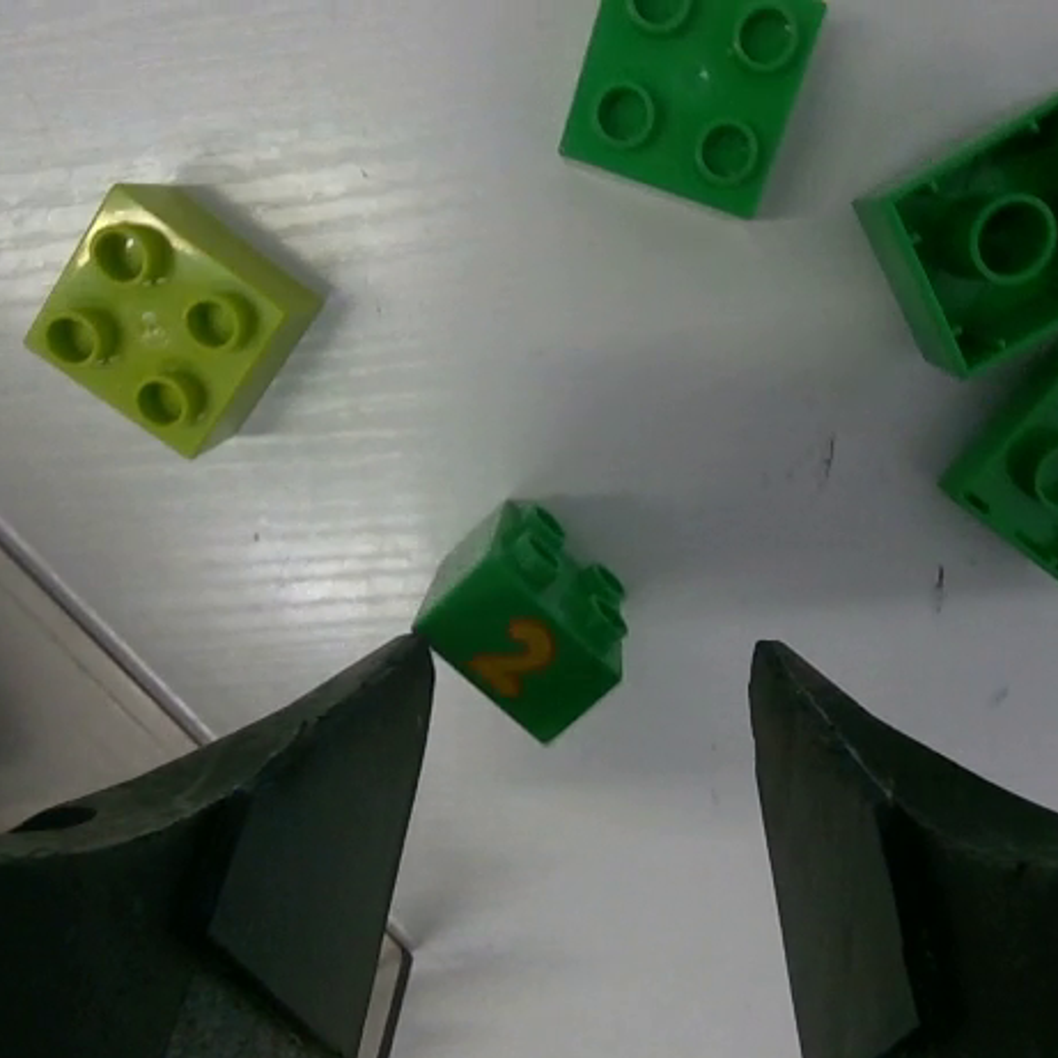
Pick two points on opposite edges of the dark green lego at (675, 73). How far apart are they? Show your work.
Actual size ≈ 3.1 cm
Opposite edges: (590, 45), (790, 112)
Size in pixels = √((790 - 590)² + (112 - 45)²) = 211 px
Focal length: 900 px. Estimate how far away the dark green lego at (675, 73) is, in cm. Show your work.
Depth = focal length × actual size / size in pixels = 900 × 3.1 / 211 = 13.2 cm
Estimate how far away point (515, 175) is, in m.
0.15
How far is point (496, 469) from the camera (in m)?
0.17
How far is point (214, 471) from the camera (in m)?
0.17
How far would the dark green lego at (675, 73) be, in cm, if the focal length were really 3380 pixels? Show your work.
Depth = focal length × actual size / size in pixels = 3380 × 3.1 / 211 = 49.7 cm
